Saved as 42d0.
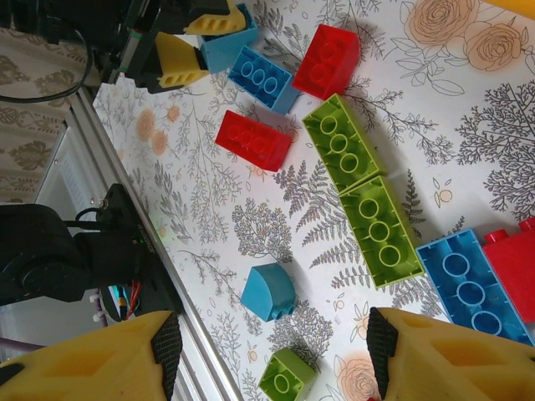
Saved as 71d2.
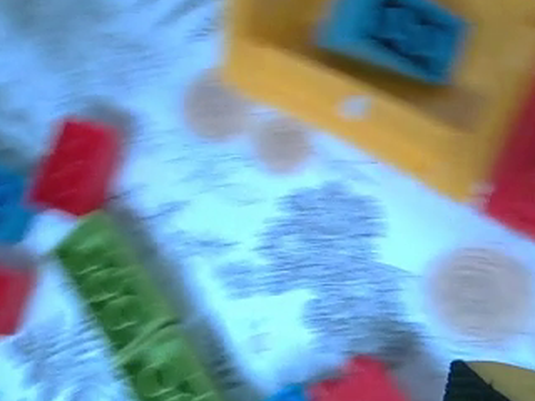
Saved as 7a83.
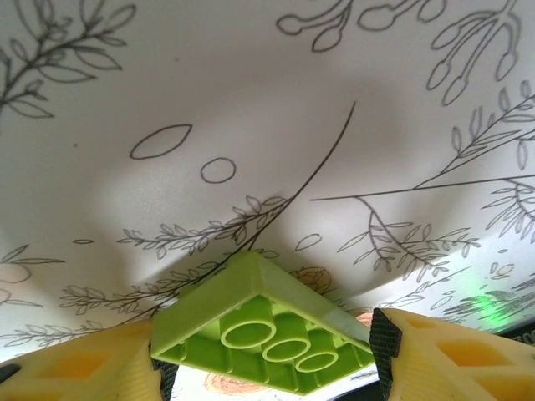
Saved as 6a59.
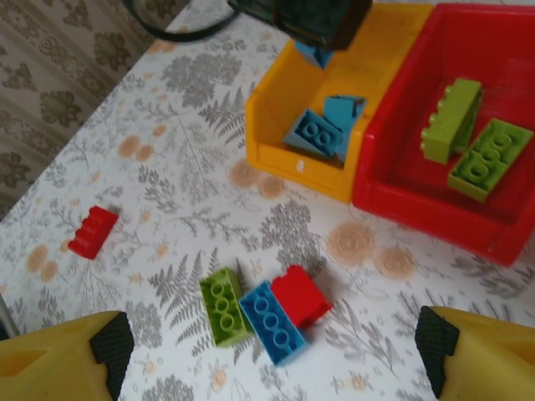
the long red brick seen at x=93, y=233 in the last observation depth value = 40.3cm
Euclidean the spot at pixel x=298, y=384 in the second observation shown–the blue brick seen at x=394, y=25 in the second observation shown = 15.7cm
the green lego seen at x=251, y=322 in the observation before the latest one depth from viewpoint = 7.1cm
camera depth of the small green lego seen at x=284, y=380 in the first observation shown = 24.5cm
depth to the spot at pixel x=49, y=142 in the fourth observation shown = 59.2cm
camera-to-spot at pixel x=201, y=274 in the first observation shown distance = 33.0cm
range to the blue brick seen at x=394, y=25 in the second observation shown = 27.8cm
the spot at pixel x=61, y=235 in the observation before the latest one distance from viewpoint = 6.2cm
